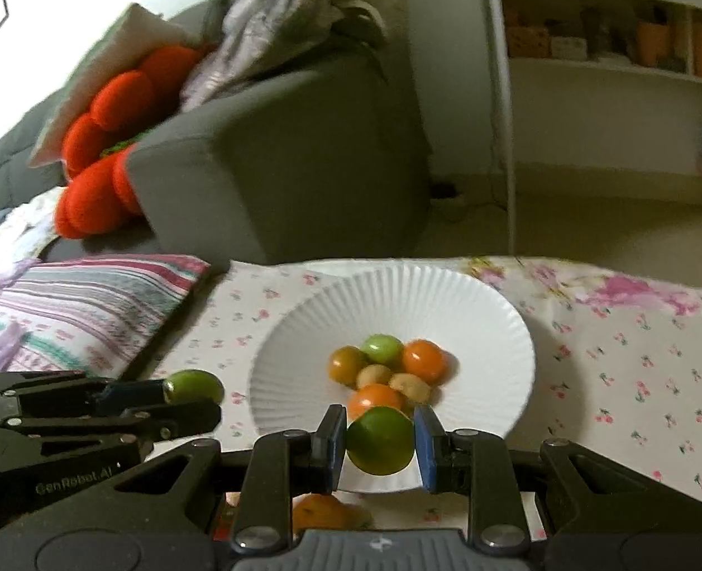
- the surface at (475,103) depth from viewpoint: 106cm
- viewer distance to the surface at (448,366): 31cm
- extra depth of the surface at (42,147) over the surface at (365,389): 35cm
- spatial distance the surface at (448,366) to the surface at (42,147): 85cm
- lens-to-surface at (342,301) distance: 37cm
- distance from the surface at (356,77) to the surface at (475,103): 55cm
